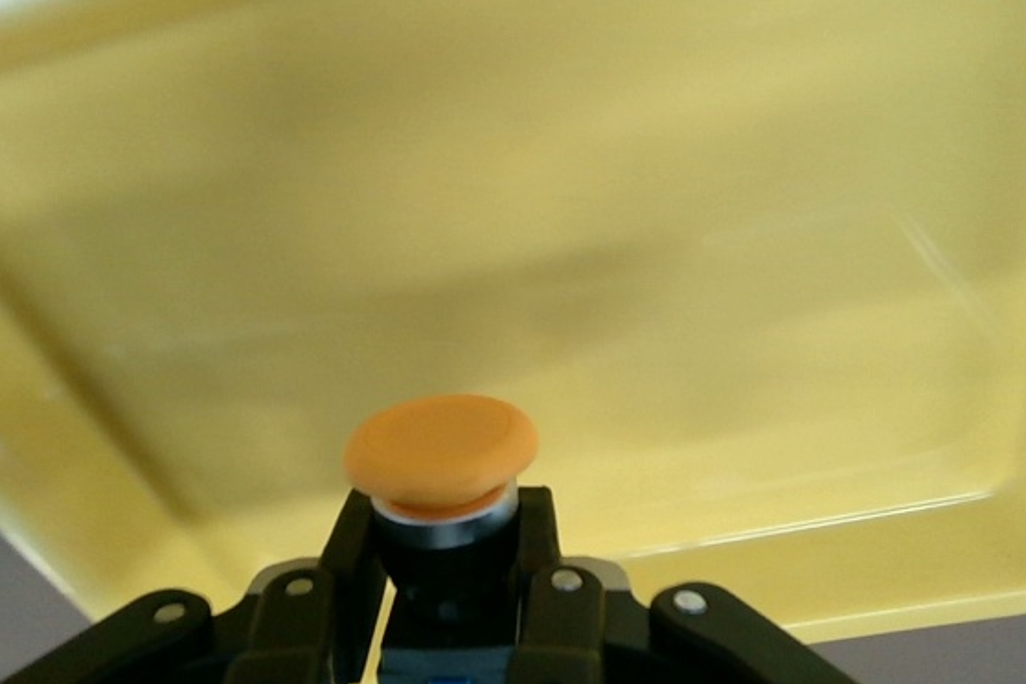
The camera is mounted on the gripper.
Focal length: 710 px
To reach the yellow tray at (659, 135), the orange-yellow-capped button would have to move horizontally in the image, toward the right.
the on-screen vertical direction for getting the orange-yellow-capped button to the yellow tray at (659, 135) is up
